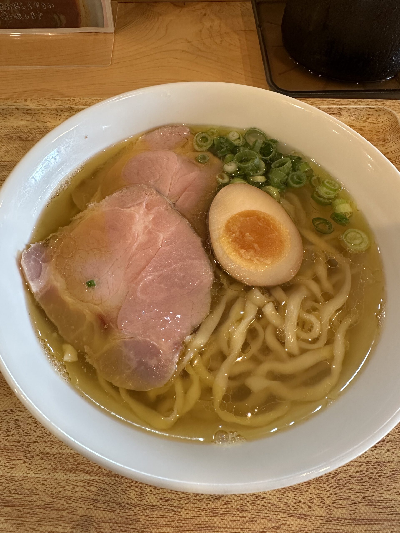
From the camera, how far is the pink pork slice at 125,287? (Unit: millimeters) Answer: roughly 212 millimeters
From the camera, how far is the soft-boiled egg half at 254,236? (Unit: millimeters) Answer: roughly 218 millimeters
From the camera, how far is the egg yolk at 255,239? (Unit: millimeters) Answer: roughly 218 millimeters
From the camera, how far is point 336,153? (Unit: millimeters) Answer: roughly 233 millimeters
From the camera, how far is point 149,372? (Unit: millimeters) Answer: roughly 197 millimeters
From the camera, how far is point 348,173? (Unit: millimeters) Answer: roughly 232 millimeters
